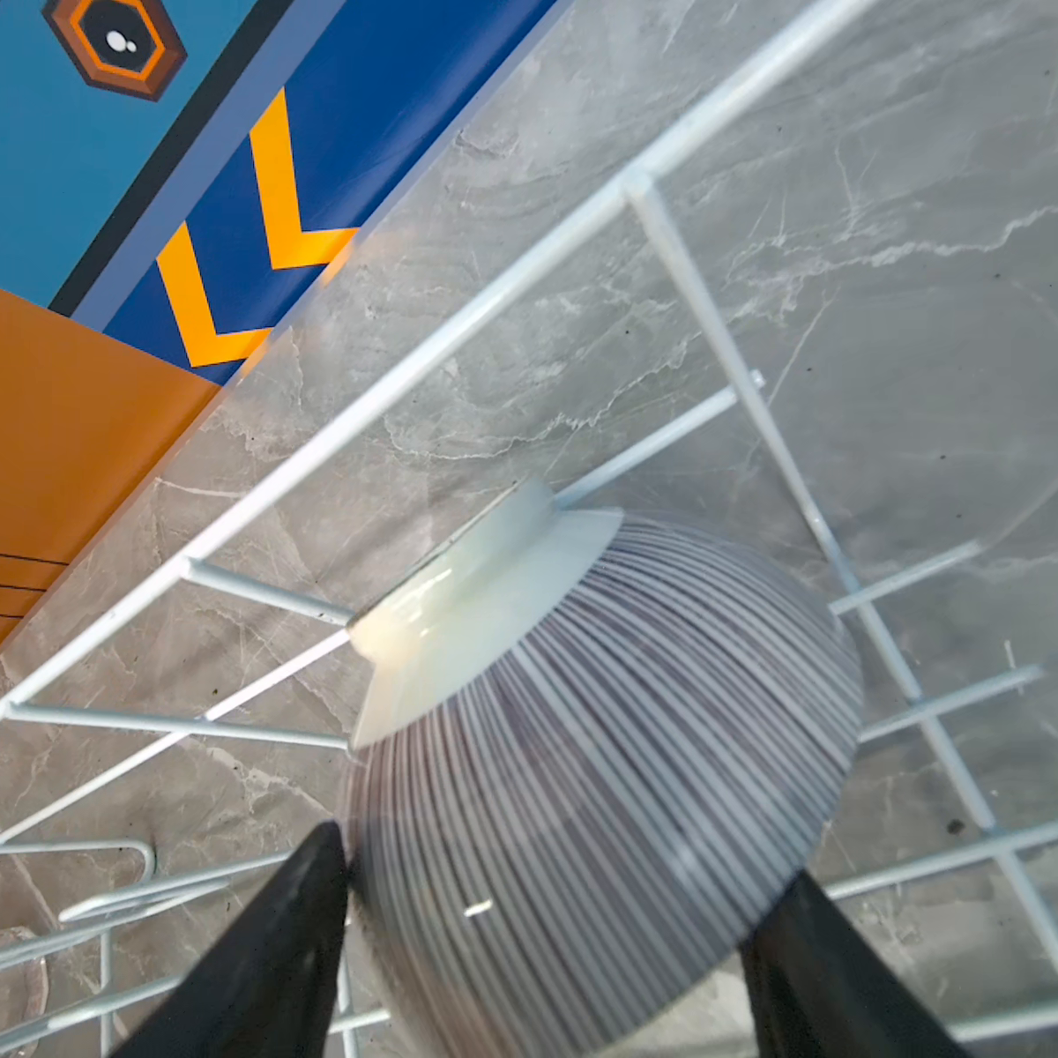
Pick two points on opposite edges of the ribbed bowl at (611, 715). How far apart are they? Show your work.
Real span ≈ 6.9 cm
Edges: (409, 575), (731, 954)
Span in the image = √((731 − 409)² + (954 − 575)²) = 497 px
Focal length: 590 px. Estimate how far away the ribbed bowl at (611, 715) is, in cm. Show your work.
Distance = focal length × real span / span in the image = 590 × 6.9 / 497 = 8.2 cm
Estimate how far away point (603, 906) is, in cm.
7.2
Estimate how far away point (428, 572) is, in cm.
10.4
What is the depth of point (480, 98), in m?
0.288
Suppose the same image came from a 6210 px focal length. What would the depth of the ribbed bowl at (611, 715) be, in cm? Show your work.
Distance = focal length × real span / span in the image = 6210 × 6.9 / 497 = 86.2 cm
